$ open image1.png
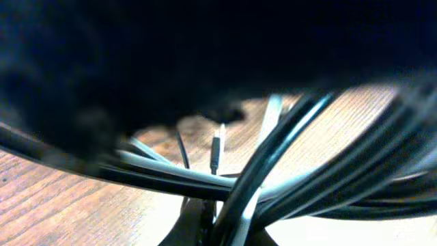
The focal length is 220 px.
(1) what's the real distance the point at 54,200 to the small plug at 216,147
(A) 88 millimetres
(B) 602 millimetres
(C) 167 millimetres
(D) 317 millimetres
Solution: C
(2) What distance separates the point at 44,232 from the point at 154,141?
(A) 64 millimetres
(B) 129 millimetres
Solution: B
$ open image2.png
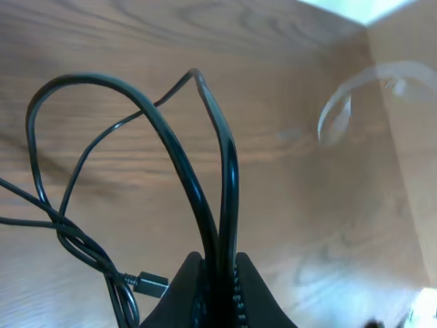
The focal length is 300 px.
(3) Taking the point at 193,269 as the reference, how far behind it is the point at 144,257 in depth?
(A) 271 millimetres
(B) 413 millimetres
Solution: A
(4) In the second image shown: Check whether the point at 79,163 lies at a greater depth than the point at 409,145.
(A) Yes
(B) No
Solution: B
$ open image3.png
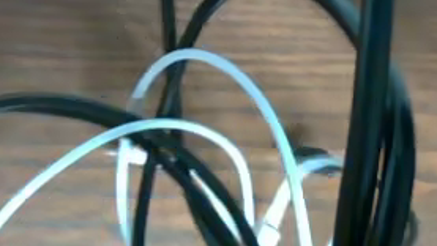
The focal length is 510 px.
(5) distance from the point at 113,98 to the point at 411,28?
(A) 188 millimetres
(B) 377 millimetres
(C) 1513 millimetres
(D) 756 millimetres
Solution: A
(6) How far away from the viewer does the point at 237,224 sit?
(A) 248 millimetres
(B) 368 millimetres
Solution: A
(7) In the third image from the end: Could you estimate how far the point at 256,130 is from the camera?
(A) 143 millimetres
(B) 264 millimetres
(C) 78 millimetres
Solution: B
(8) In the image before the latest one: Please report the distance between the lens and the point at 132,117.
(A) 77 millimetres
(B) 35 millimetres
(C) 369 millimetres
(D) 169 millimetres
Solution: C
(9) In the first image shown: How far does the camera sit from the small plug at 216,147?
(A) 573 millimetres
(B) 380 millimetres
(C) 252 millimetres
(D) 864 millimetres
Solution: C
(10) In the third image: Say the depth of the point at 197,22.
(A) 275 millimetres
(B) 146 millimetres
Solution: A
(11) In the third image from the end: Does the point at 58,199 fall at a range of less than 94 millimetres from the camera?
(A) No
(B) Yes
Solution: A
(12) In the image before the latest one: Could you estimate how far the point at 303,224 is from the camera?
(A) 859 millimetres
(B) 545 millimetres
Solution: B
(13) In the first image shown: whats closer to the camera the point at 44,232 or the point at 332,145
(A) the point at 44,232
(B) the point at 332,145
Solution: A
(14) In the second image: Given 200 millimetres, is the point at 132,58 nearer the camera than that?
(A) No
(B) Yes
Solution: A
